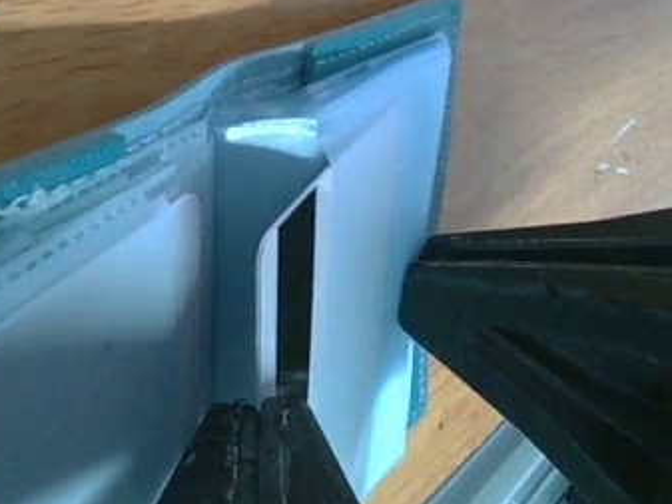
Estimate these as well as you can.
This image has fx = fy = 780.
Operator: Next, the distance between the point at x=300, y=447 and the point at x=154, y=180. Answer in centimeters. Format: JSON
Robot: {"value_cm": 3.6}
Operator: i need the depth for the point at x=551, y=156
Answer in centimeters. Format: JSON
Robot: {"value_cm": 24.1}
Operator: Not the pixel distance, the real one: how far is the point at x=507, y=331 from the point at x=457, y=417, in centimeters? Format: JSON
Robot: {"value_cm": 8.3}
